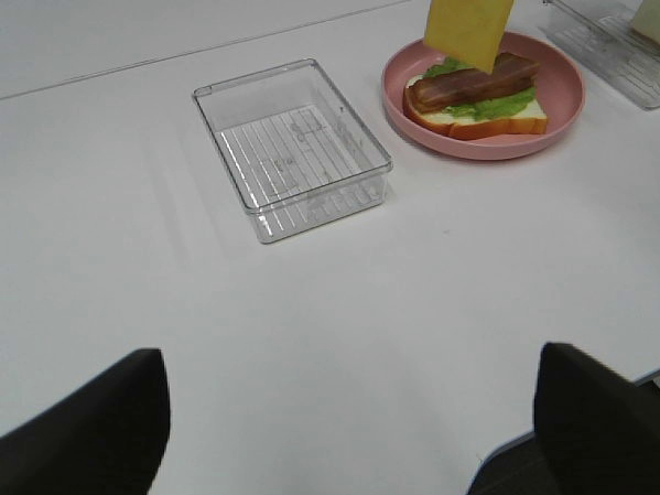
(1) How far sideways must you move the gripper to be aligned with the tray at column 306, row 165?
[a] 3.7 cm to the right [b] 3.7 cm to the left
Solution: [b]
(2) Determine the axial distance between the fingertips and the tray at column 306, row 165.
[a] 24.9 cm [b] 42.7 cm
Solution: [b]
